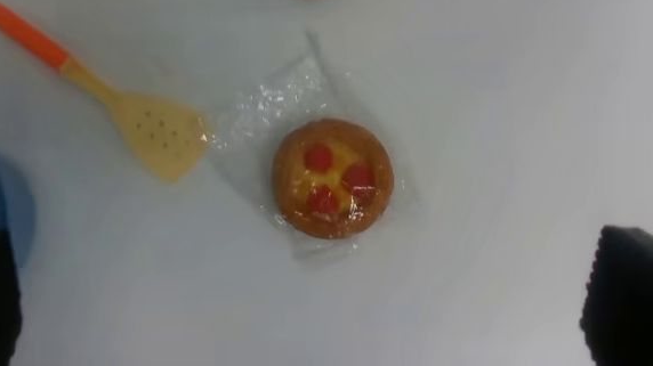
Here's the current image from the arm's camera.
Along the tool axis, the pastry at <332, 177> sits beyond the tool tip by 26 centimeters.
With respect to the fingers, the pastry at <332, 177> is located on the right.
